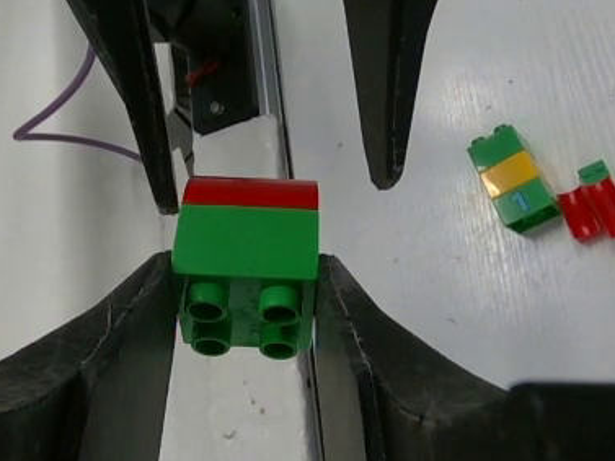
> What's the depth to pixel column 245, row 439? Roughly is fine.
Maybe 51 centimetres.
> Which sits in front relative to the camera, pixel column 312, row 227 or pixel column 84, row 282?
pixel column 312, row 227
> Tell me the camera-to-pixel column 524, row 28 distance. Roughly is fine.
Estimated at 44 centimetres.
